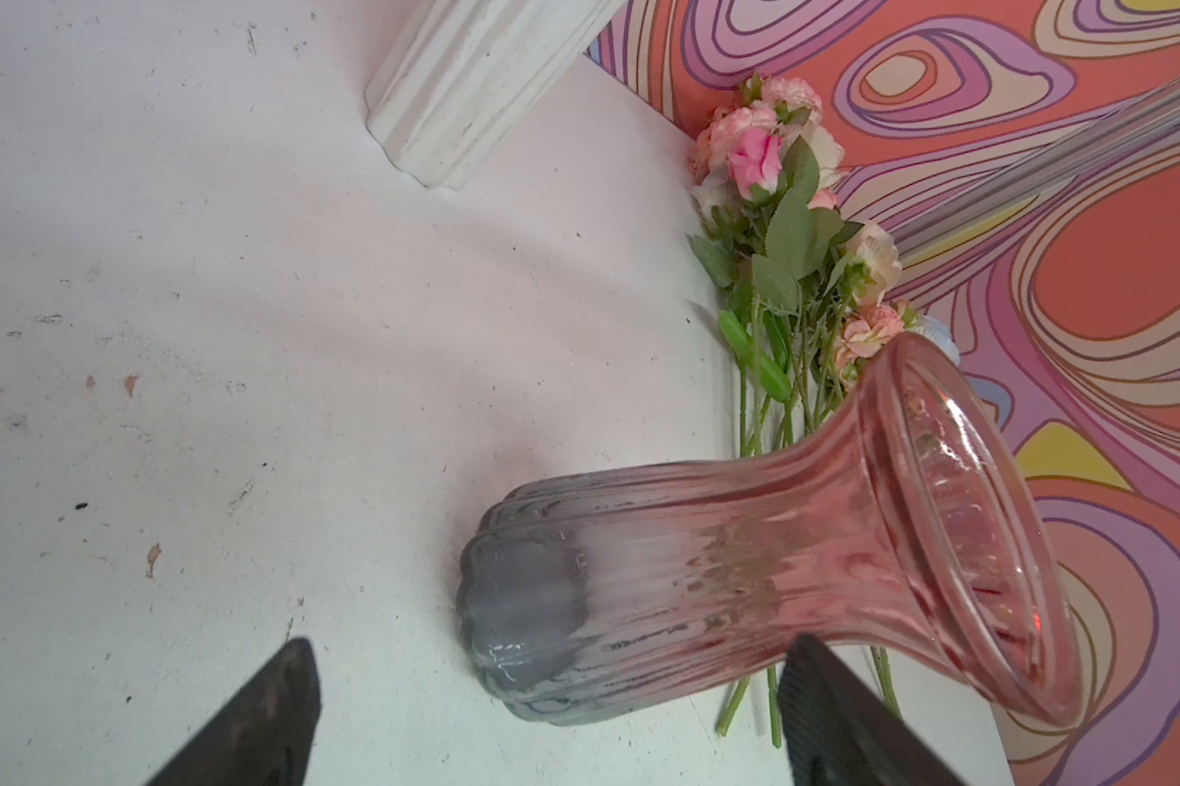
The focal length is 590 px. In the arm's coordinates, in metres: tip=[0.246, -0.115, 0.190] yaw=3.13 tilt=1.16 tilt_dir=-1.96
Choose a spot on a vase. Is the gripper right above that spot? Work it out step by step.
Vase: pixel (647, 579)
Where the gripper would land: (222, 708)
Offset right in the picture ≈ 0.100 m
Offset up in the picture ≈ 0.035 m
Picture right, in the arm's axes = (cos(yaw), sin(yaw)) = (cos(3.13), sin(3.13)) = (-1.000, 0.012)
Picture up, in the arm's axes = (-sin(yaw), cos(yaw)) = (-0.012, -1.000)
Move = offset right × picture right + offset up × picture up = 0.100 × (-1.000, 0.012) + 0.035 × (-0.012, -1.000) = (-0.100, -0.034) m
Goal = tip + move = (0.246, -0.115) + (-0.100, -0.034) = (0.146, -0.149) m
Length of the move = √((-0.100)² + (-0.034)²) = 0.106 m
Lined up (within 0.02 m)? 0.106 ≥ 0.02, so no
